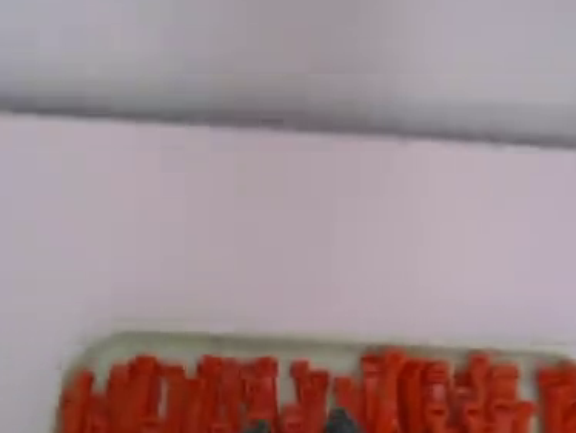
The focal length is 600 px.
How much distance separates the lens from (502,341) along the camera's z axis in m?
0.30

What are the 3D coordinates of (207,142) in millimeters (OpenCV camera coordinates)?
(-47, -43, 356)

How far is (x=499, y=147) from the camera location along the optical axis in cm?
37.2

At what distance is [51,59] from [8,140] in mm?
53

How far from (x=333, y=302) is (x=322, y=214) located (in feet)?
0.17

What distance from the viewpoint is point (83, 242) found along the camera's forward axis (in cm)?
31.7

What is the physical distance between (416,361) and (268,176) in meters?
0.13

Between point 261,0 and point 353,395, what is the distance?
0.661 ft

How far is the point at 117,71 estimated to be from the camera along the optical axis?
35.6 cm

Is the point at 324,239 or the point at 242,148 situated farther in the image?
the point at 242,148

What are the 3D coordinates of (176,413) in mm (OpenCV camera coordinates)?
(-50, 89, 269)

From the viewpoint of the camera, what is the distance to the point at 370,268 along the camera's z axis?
32.2cm

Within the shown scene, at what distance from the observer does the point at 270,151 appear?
0.36 meters

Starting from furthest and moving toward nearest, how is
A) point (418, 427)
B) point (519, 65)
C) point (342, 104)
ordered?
point (342, 104), point (519, 65), point (418, 427)

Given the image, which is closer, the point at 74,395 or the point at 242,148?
the point at 74,395

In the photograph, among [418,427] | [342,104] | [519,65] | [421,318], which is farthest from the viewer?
[342,104]

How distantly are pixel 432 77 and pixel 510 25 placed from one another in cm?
5.2

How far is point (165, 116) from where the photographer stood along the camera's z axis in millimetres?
387

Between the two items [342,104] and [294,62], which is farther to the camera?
[342,104]

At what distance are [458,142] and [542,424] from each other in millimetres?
173

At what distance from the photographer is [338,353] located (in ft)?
0.95

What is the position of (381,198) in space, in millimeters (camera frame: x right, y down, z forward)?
(54, -11, 345)

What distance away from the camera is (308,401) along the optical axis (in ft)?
0.91
